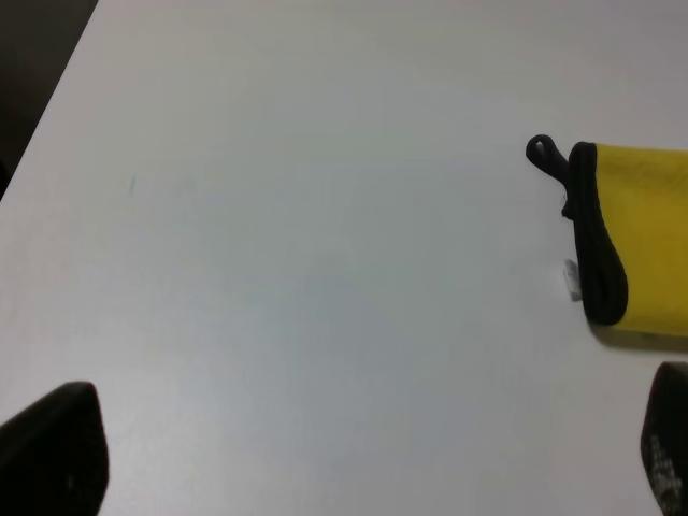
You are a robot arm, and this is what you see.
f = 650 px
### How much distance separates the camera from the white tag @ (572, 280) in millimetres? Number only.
393

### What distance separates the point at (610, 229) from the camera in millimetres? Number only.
402

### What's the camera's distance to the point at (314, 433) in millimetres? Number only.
334

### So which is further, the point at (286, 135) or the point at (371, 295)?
point at (286, 135)

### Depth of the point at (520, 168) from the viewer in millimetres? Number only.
444

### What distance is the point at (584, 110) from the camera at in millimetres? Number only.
474

